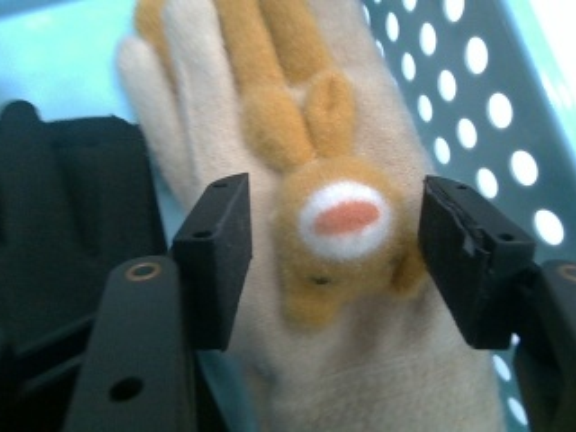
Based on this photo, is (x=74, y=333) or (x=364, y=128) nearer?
(x=74, y=333)

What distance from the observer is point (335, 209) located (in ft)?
0.312

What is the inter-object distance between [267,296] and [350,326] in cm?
2.5

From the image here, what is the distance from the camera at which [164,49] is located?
148 mm

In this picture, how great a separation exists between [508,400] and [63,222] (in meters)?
0.150

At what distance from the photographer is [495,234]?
69 millimetres

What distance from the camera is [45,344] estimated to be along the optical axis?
68 millimetres

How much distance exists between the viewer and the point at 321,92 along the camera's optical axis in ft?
0.383

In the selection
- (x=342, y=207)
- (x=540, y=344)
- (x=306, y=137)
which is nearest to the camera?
(x=540, y=344)

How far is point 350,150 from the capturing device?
11.5cm

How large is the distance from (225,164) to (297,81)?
3.5cm

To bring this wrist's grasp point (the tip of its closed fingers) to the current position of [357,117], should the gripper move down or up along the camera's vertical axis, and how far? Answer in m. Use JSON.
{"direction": "up", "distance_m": 0.032}

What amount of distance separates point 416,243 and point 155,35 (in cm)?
12.4

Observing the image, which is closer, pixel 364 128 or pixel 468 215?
pixel 468 215

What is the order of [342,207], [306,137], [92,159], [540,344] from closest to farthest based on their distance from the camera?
[540,344]
[342,207]
[306,137]
[92,159]

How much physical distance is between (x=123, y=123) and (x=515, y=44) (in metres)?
0.129

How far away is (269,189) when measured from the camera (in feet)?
0.385

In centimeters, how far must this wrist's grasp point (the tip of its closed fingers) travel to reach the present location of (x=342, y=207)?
1.7

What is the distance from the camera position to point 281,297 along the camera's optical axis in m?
0.108

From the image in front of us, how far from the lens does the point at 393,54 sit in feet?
0.432

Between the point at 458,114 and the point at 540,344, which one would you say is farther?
the point at 458,114

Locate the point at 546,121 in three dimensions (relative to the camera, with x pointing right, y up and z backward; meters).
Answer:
(0.056, 0.020, -0.081)

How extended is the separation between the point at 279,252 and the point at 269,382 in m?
0.037

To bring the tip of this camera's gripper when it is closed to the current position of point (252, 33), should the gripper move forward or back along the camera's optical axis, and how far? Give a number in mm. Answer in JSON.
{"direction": "forward", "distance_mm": 20}

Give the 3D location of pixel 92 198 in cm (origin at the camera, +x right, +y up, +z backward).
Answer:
(-6.3, 0.6, -13.0)

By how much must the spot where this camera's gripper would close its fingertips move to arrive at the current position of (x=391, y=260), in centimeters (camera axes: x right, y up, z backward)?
(1.0, -0.9, 1.3)

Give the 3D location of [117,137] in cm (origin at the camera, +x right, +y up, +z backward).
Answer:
(-6.0, 2.8, -14.2)
